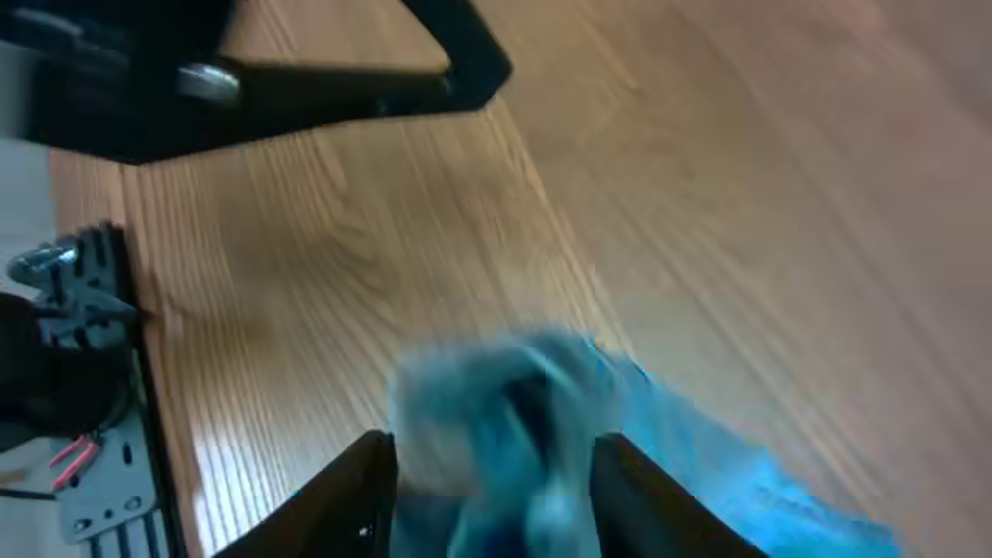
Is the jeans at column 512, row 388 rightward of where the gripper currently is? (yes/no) Yes
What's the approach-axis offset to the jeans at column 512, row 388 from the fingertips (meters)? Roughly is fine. 0.25
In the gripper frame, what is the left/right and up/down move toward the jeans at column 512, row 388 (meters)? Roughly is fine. right 0.01, down 0.17
